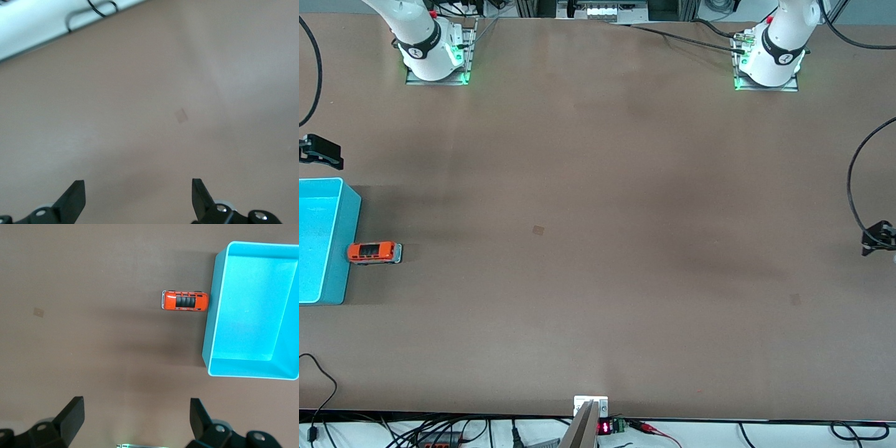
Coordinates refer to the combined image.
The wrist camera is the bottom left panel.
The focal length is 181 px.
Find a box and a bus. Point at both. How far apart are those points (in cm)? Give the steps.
Box: pixel (212, 317), depth ≈ 46.3 cm
Bus: pixel (185, 301), depth ≈ 46.4 cm
Gap in the image plane ≈ 8.1 cm
Depth gap = 46.4 − 46.3 = 0.1 cm
Straight-line distance = √(gap in the image plane² + depth gap²) = √(8.1² + 0.1²) = 8.1 cm
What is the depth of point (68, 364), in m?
0.576
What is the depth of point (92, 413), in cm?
63.0
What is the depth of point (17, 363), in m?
0.578
